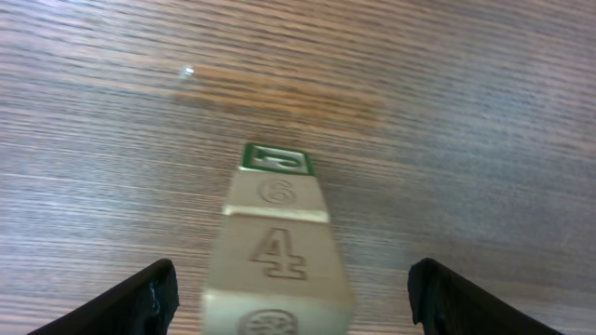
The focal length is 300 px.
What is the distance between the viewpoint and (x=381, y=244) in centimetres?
16.9

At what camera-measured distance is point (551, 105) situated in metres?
0.14

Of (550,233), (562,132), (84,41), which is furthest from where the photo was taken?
(550,233)

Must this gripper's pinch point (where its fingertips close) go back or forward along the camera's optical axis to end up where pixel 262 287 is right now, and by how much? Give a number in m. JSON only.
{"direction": "back", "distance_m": 0.033}

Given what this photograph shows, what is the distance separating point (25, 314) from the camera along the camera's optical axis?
0.553ft

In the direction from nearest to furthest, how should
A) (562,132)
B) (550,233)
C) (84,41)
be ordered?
(84,41) < (562,132) < (550,233)

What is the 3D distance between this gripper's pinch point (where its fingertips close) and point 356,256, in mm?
84

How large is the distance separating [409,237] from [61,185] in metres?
0.18

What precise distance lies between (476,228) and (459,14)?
11.3 centimetres

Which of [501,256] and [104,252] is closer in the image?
[104,252]

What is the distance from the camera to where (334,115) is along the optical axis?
0.14 m

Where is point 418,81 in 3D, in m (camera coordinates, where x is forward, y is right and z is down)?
(0.135, 0.053, -0.039)

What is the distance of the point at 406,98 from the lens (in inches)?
5.41

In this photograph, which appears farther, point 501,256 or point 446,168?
point 501,256

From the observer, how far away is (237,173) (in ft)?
0.37

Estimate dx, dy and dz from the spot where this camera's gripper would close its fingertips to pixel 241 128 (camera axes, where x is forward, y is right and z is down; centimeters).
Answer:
(4.2, -2.5, -5.2)

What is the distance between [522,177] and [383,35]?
0.355 ft

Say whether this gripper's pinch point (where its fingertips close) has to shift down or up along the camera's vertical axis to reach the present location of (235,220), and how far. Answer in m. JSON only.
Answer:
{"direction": "up", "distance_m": 0.019}

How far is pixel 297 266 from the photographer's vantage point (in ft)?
0.22

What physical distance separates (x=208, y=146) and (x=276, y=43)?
0.06 meters

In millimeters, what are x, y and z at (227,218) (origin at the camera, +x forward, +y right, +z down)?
(87, -21, 14)

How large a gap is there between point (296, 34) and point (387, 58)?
4.0 centimetres

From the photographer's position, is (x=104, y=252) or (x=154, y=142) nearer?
(x=154, y=142)

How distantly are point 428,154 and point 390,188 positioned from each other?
0.03 meters

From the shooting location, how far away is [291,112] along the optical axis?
5.34 inches

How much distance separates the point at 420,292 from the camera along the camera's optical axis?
0.10m

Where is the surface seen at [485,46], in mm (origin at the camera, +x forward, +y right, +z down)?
(131, 82, -54)
